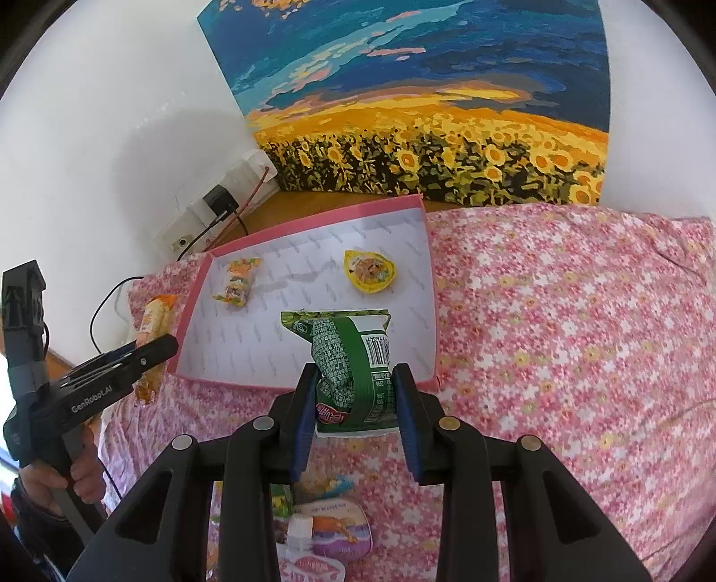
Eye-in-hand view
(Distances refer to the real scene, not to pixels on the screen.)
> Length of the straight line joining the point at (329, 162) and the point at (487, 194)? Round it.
9 inches
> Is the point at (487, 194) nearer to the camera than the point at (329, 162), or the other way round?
The point at (487, 194)
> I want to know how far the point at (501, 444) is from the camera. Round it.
3 inches
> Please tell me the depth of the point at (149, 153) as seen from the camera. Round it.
12 inches
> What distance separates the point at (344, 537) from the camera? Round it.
5 inches
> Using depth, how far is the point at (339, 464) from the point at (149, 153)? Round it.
19 inches
